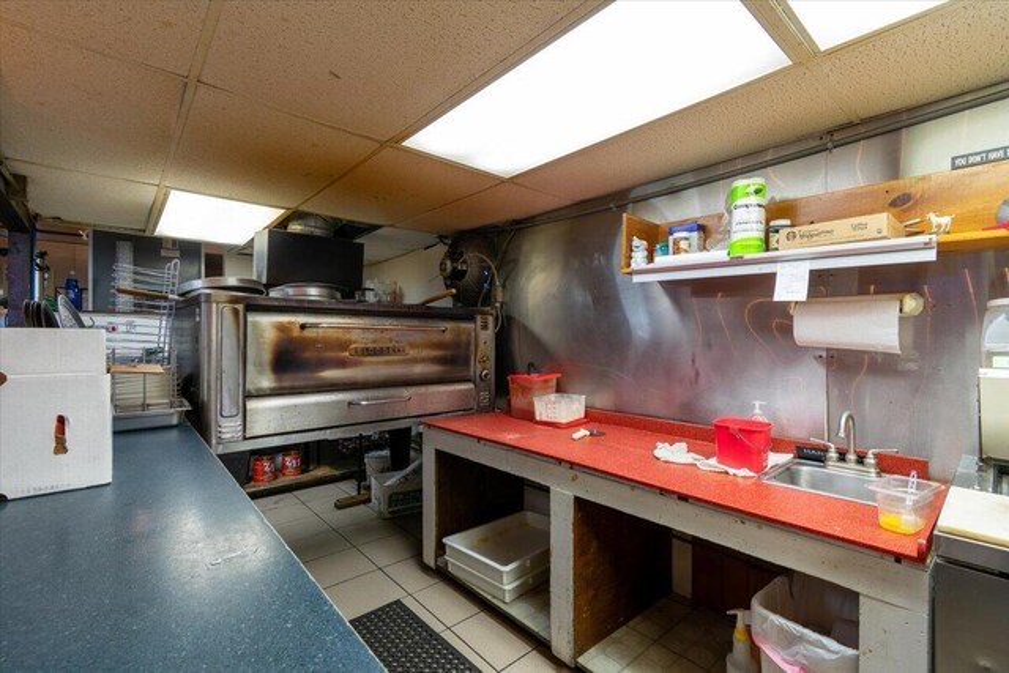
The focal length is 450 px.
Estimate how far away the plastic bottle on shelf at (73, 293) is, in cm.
319.1
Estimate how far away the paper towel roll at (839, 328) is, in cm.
158.3
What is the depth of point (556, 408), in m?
2.514
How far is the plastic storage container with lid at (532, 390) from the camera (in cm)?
268.9
